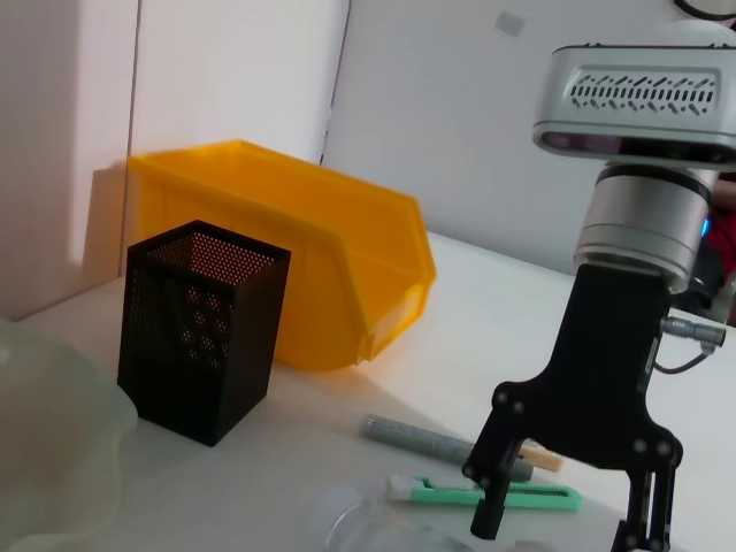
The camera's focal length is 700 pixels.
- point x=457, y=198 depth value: 0.899 metres.
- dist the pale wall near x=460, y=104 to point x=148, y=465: 0.611 metres.
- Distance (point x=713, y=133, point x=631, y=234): 0.057 metres.
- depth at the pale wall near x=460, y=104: 0.859 metres.
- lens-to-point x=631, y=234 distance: 0.310 metres.
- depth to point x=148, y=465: 0.399 metres.
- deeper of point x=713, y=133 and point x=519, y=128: Point x=519, y=128.
